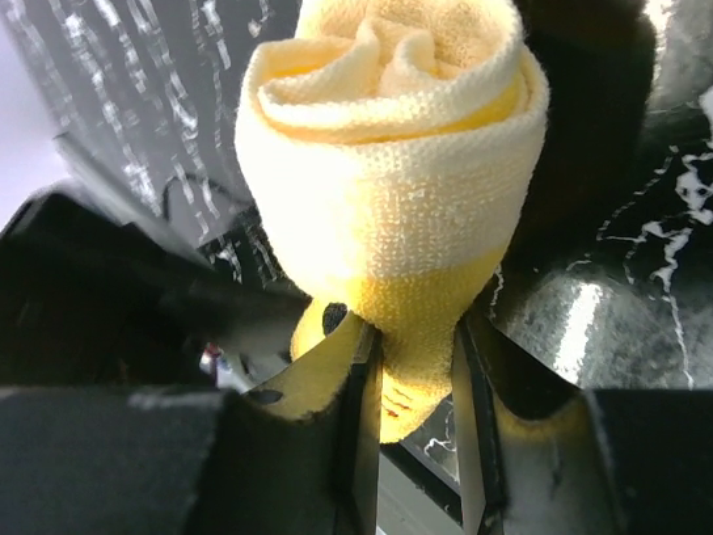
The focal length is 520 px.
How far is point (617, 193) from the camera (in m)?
0.112
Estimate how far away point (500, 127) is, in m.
0.086
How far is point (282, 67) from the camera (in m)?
0.097
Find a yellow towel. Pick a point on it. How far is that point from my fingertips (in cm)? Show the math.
Where the fingertips would meet: at (418, 299), depth ≈ 14.9 cm
Yellow towel: at (391, 122), depth ≈ 8.2 cm
Forward = object depth - fingertip depth = 8.2 - 14.9 = -6.7 cm
Right of the fingertips ≈ -0.4 cm
Down from the fingertips ≈ -3.7 cm
Total distance = sqrt(forward^2 + right^2 + down^2) = sqrt((-6.7)^2 + (-0.4)^2 + (-3.7)^2) = 7.7 cm
